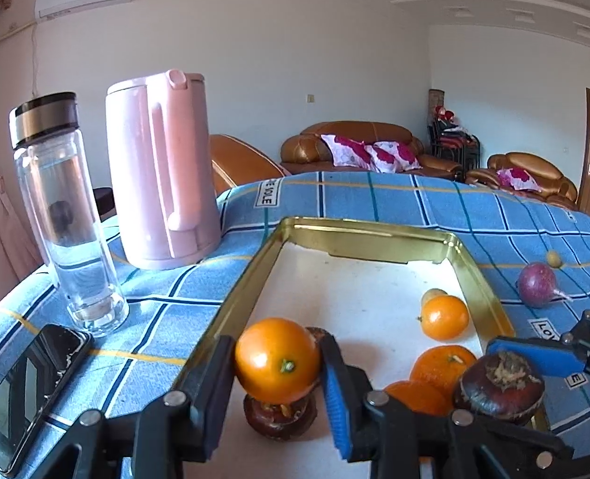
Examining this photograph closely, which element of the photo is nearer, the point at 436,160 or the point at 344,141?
the point at 344,141

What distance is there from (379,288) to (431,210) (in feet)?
0.665

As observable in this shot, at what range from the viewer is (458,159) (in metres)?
3.374

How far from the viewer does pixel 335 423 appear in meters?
0.074

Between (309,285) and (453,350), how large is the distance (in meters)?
0.156

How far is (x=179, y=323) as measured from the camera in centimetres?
22.8

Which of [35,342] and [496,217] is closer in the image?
[35,342]

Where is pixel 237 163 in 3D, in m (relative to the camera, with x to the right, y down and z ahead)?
(-0.254, -0.343, 1.238)

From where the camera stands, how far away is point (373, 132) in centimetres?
300.5

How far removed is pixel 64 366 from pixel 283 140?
278.9 centimetres

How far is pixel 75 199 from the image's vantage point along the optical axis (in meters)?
0.182

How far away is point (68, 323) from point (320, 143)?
2568mm

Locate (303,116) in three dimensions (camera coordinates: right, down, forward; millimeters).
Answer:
(98, -1277, 2768)

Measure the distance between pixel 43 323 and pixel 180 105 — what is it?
0.254m

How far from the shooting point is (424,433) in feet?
0.201

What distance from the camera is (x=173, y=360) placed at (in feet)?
0.616

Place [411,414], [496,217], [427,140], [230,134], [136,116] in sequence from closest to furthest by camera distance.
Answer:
[411,414], [136,116], [496,217], [230,134], [427,140]

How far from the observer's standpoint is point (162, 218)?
292 millimetres

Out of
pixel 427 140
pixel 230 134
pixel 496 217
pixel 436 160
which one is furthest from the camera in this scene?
pixel 427 140

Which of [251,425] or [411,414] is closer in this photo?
[411,414]

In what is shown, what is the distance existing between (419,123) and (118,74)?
3.953 metres

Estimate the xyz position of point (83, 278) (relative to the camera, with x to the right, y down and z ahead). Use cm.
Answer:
(-18.0, 2.9, 19.5)

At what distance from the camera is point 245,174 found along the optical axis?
47.64 inches
